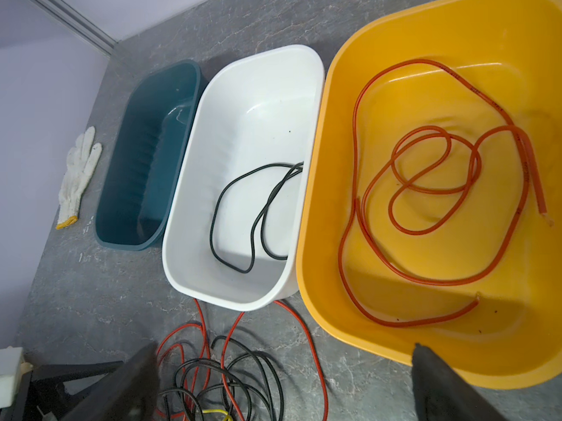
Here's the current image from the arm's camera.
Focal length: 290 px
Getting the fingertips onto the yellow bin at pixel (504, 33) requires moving 0.171 m right, 0.095 m up and 0.183 m forward.
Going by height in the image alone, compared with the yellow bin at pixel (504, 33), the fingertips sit lower.
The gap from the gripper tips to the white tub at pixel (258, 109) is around 0.324 m.
